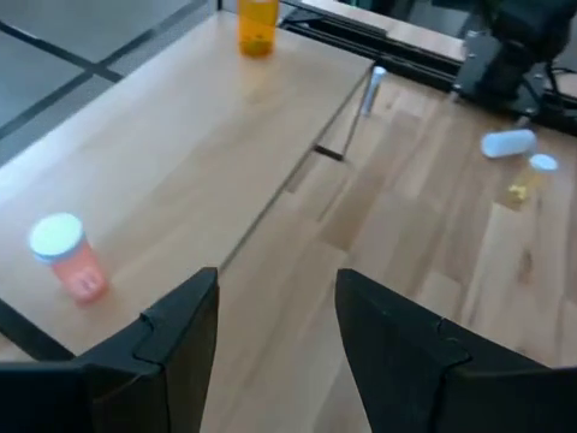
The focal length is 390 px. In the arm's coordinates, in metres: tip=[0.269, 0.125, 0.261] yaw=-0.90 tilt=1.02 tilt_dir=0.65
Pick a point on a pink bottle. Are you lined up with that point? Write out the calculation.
Pink bottle: pixel (60, 247)
Going straight down, the gripper lands: below the picture
Gap right in the picture ≈ -0.103 m
Gap up in the picture ≈ 0.057 m
Picture right, in the arm's axes = (cos(yaw), sin(yaw)) = (cos(-0.90), sin(-0.90)) = (0.622, -0.783)
Picture up, in the arm's axes = (-sin(yaw), cos(yaw)) = (0.783, 0.622)
Move = gap right * picture right + gap up * picture up = -0.103 * (0.622, -0.783) + 0.057 * (0.783, 0.622) = (-0.019, 0.116) m
New position = tip + move = (0.269, 0.125) + (-0.019, 0.116) = (0.250, 0.241) m
Length of the move = sqrt((-0.019)^2 + 0.116^2) = 0.118 m
Lined up (within 0.02 m)? 0.118 >= 0.02, so no
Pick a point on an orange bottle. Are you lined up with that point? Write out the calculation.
Orange bottle: pixel (250, 22)
Going straight down, the gripper lands: below the picture
Gap right in the picture ≈ -0.006 m
Gap up in the picture ≈ 0.349 m
Picture right, in the arm's axes = (cos(yaw), sin(yaw)) = (cos(-0.90), sin(-0.90)) = (0.622, -0.783)
Picture up, in the arm's axes = (-sin(yaw), cos(yaw)) = (0.783, 0.622)
Move = gap right * picture right + gap up * picture up = -0.006 * (0.622, -0.783) + 0.349 * (0.783, 0.622) = (0.270, 0.222) m
New position = tip + move = (0.269, 0.125) + (0.270, 0.222) = (0.539, 0.347) m
Length of the move = sqrt(0.270^2 + 0.222^2) = 0.350 m
Lined up (within 0.02 m)? 0.350 >= 0.02, so no
